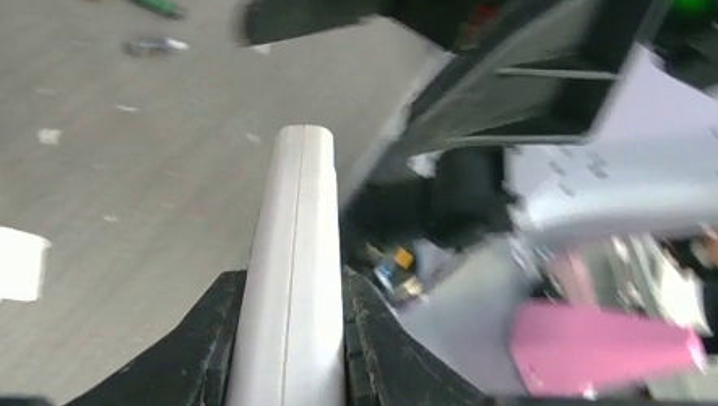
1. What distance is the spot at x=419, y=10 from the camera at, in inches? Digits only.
10.8
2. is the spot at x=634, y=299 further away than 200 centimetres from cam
no
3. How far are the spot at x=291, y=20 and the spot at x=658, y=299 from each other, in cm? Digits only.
133.5
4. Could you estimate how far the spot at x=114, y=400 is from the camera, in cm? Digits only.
7.7
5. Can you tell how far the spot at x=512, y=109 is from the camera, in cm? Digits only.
22.1
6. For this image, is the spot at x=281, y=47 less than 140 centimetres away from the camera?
yes
